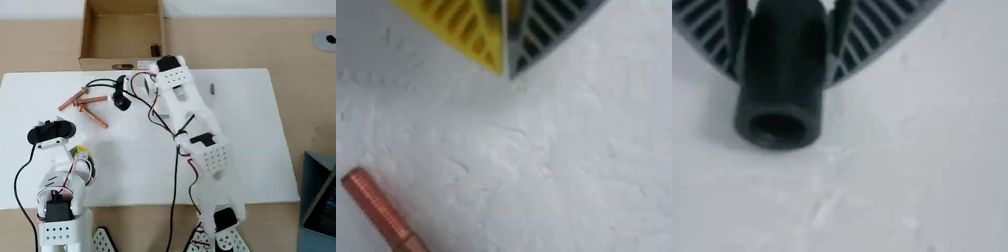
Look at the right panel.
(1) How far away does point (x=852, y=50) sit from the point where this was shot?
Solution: 0.082 m
